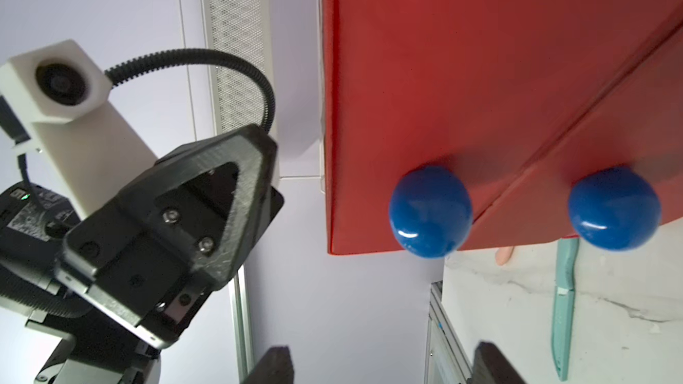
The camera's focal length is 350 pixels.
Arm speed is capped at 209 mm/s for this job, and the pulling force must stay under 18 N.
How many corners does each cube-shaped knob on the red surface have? The knobs are rounded rather than cube-shaped, so they have no corners.
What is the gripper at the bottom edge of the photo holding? Nothing
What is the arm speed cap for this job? The arm speed is capped at 209 mm/s.
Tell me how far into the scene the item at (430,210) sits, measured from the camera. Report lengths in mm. The camera's distance to the item at (430,210) comes out to 115 mm.
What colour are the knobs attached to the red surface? Blue
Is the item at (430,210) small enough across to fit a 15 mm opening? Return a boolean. False
